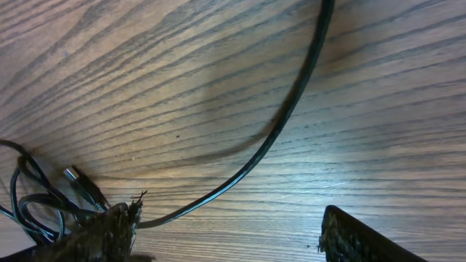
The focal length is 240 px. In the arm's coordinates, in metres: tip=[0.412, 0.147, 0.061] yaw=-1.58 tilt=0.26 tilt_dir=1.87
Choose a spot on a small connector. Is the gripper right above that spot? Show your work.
Small connector: pixel (84, 186)
Going straight down, the gripper lands at: (256, 136)
Offset right in the image ≈ -0.156 m
Offset up in the image ≈ -0.076 m
Image right, in the arm's axes = (cos(yaw), sin(yaw)) = (cos(-1.58), sin(-1.58)) = (-0.009, -1.000)
Image up, in the arm's axes = (-sin(yaw), cos(yaw)) = (1.000, -0.009)
Move = offset right · image right + offset up · image up = -0.156 · (-0.009, -1.000) + (-0.076) · (1.000, -0.009) = (-0.075, 0.157) m
Target = tip + move = (0.412, 0.147) + (-0.075, 0.157) = (0.337, 0.304) m
Distance to move = √((-0.075)² + 0.157²) = 0.174 m
Lined up (within 0.02 m)? 0.174 ≥ 0.02, so no
